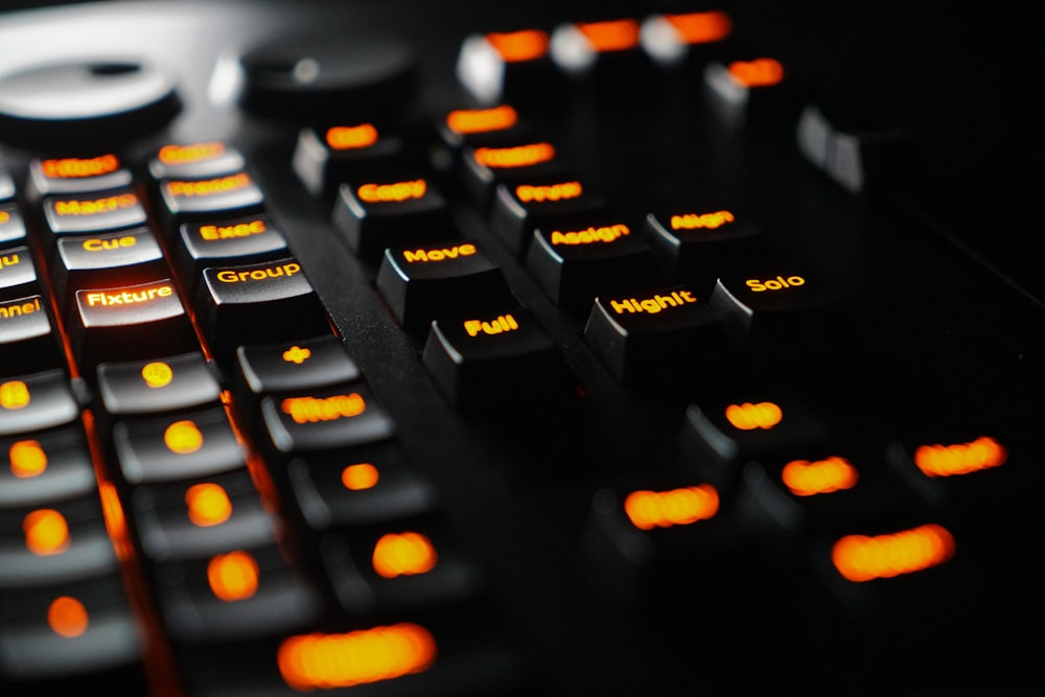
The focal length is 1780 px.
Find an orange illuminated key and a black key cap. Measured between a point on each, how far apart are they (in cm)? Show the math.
Orange illuminated key: pixel (235, 595), depth ≈ 18.6 cm
Black key cap: pixel (494, 359), depth ≈ 22.6 cm
Difference across the image ≈ 3.6 cm
Depth difference = 22.6 - 18.6 = 4.0 cm
Distance = sqrt(difference across the image^2 + depth difference^2) = sqrt(3.6^2 + 4.0^2) = 5.4 cm
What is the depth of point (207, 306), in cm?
24.3
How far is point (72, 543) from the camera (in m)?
0.19
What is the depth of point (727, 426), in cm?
21.1
